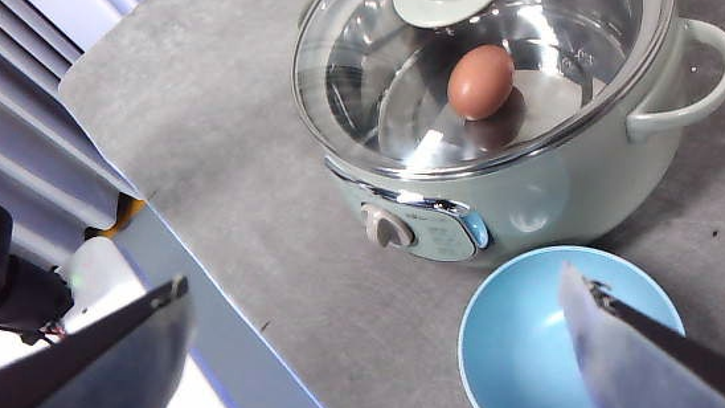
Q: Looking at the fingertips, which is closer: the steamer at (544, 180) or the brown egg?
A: the steamer
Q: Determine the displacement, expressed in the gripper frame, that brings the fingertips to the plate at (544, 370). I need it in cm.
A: right 9.9 cm; down 16.9 cm; forward 18.2 cm
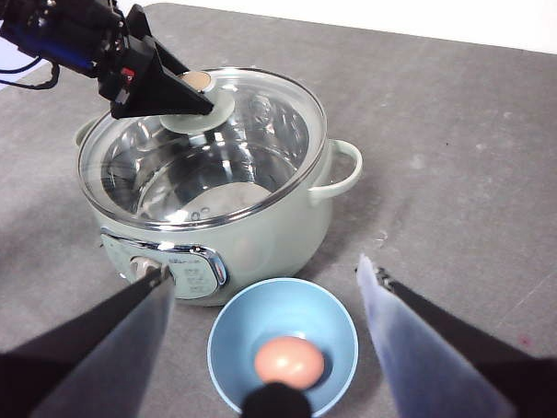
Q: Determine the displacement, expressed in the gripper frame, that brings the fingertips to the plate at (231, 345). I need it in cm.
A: left 3.2 cm; down 17.8 cm; forward 17.2 cm
